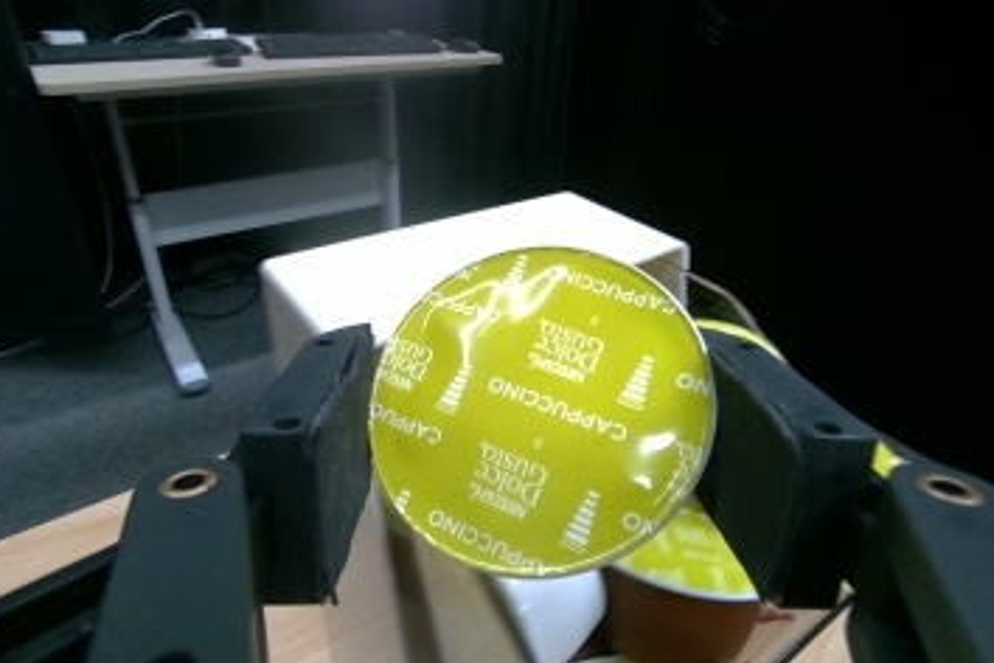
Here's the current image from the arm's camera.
Input: Before the grasp: does the yellow-lidded coffee capsule seen at (543, 397) fit within a 80 mm grip aperture? Write 1 for yes and 0 for no.
Output: 1
Input: From this vantage point, how far off is the yellow-lidded coffee capsule seen at (543, 397)?
Output: Roughly 90 mm.
